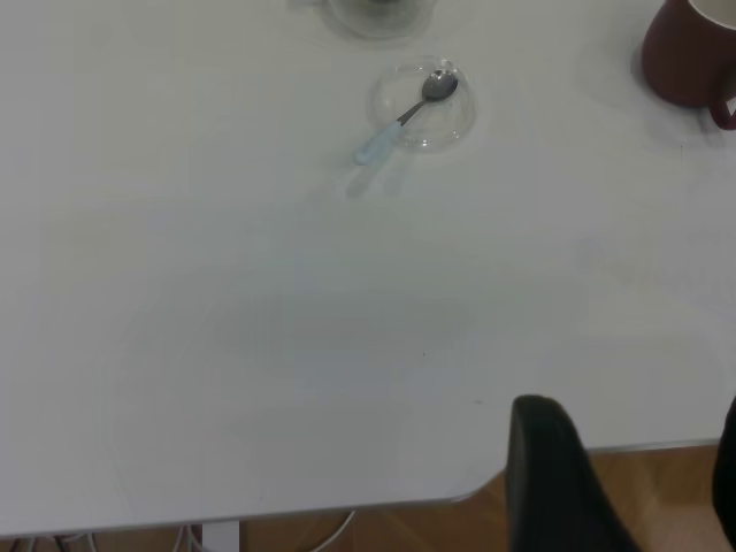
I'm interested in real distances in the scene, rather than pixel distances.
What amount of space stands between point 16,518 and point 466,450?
0.28 m

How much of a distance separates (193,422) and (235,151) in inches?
8.45

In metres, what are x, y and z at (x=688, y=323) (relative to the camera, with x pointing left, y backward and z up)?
(-0.219, -0.498, -0.028)

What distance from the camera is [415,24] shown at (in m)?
0.61

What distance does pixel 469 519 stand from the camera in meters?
1.32

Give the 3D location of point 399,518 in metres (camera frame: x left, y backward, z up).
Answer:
(-0.044, -1.320, -0.437)

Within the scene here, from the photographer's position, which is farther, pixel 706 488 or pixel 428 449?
pixel 706 488

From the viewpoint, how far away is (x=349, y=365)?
0.47 metres

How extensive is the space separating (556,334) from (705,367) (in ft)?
0.33

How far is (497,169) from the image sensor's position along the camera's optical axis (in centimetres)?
55.0

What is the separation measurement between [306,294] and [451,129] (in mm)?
185

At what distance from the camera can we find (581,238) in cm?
52.6

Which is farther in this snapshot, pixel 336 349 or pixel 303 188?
pixel 303 188

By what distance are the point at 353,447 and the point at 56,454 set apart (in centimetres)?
18.5

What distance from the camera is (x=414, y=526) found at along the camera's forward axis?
1315 millimetres

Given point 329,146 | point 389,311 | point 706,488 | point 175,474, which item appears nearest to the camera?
point 175,474

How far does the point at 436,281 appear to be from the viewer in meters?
0.51

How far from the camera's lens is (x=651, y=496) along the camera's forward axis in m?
1.39

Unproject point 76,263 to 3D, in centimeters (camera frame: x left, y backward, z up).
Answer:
(21.2, -50.2, 1.4)

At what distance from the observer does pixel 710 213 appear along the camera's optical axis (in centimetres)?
53.9

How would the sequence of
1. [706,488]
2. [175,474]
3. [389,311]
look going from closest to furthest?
[175,474]
[389,311]
[706,488]

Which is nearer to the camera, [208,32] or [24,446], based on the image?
[24,446]

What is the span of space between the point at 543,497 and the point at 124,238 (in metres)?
0.47
